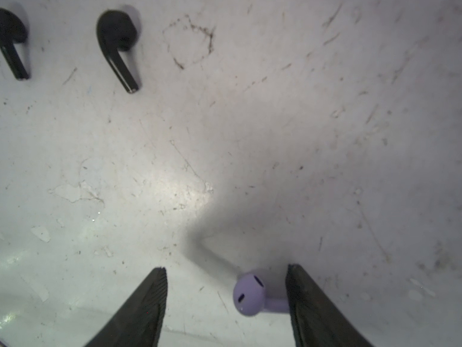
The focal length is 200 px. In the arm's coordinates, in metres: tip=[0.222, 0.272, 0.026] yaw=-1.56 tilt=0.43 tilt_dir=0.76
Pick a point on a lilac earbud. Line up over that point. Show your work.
Lilac earbud: pixel (249, 295)
Going straight down, the gripper lands at: (228, 261)
Error right in the image ≈ 0.012 m
Error up in the image ≈ -0.008 m
Image right, in the arm's axes = (cos(yaw), sin(yaw)) = (cos(-1.56), sin(-1.56)) = (0.011, -1.000)
Image up, in the arm's axes = (-sin(yaw), cos(yaw)) = (1.000, 0.011)
Move = error right · image right + error up · image up = 0.012 · (0.011, -1.000) + (-0.008) · (1.000, 0.011) = (-0.008, -0.012) m
Target = tip + move = (0.222, 0.272) + (-0.008, -0.012) = (0.214, 0.260) m
Length of the move = √((-0.008)² + (-0.012)²) = 0.014 m
Already lined up (within 0.02 m)? 0.014 < 0.02, so yes
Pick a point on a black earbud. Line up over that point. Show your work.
Black earbud: pixel (9, 30)
Going straight down, the gripper lands at: (228, 261)
Error right in the image ≈ -0.118 m
Error up in the image ≈ 0.113 m
Image right, in the arm's axes = (cos(yaw), sin(yaw)) = (cos(-1.56), sin(-1.56)) = (0.011, -1.000)
Image up, in the arm's axes = (-sin(yaw), cos(yaw)) = (1.000, 0.011)
Move = error right · image right + error up · image up = -0.118 · (0.011, -1.000) + 0.113 · (1.000, 0.011) = (0.112, 0.119) m
Target = tip + move = (0.222, 0.272) + (0.112, 0.119) = (0.334, 0.391) m
Length of the move = √(0.112² + 0.119²) = 0.163 m
Already lined up (within 0.02 m)? 0.163 ≥ 0.02, so no
